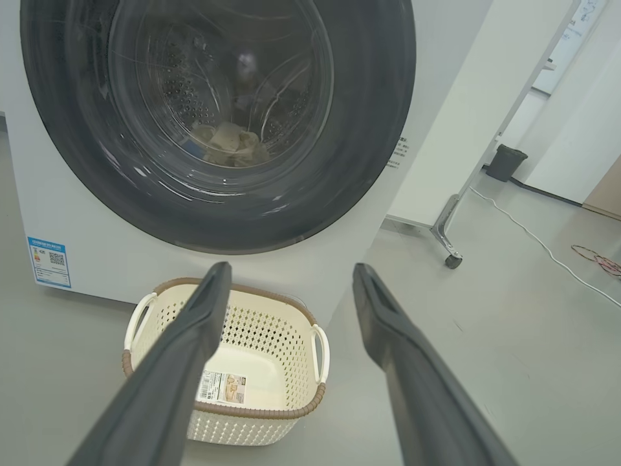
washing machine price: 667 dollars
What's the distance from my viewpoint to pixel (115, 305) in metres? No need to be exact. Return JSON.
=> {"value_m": 0.59}
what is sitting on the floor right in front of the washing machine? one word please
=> basket
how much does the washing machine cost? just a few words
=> 667 dollars
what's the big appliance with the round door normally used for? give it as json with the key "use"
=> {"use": "washing clothes"}
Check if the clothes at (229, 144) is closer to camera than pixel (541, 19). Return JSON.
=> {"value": true}
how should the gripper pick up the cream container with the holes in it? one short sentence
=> grip it firmly by one of its side handles and lift slowly so it doesn't tip.
